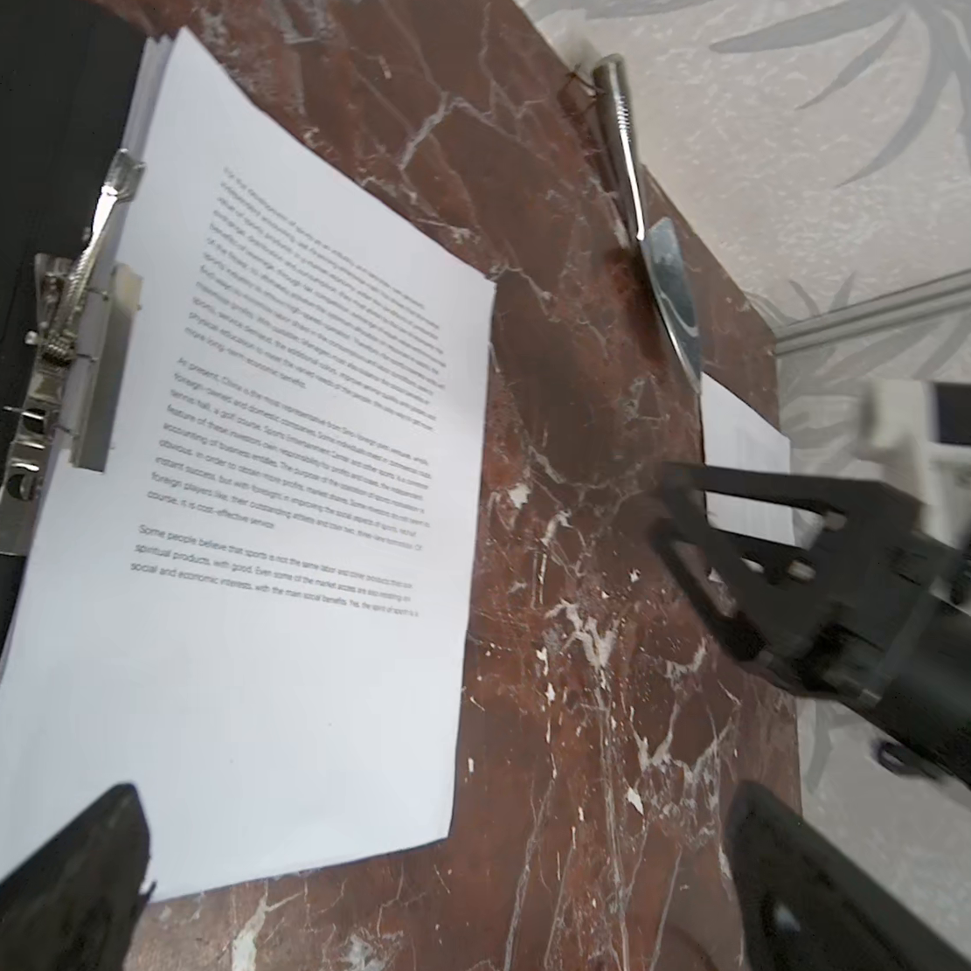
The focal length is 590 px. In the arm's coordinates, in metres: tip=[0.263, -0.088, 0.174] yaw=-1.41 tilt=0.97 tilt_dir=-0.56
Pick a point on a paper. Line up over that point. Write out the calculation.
Paper: pixel (242, 616)
Going straight down, the gripper lands at: (107, 710)
Offset right in the picture ≈ 0.048 m
Offset up in the picture ≈ 0.030 m
Picture right, in the arm's axes = (cos(yaw), sin(yaw)) = (cos(-1.41), sin(-1.41)) = (0.160, -0.987)
Picture up, in the arm's axes = (-sin(yaw), cos(yaw)) = (0.987, 0.160)
Move = offset right * picture right + offset up * picture up = 0.048 * (0.160, -0.987) + 0.030 * (0.987, 0.160) = (0.037, -0.043) m
Goal = tip + move = (0.263, -0.088) + (0.037, -0.043) = (0.300, -0.131) m
Length of the move = sqrt(0.037^2 + (-0.043)^2) = 0.057 m
Lined up before the move (within 0.02 m)? 0.057 >= 0.02, so no
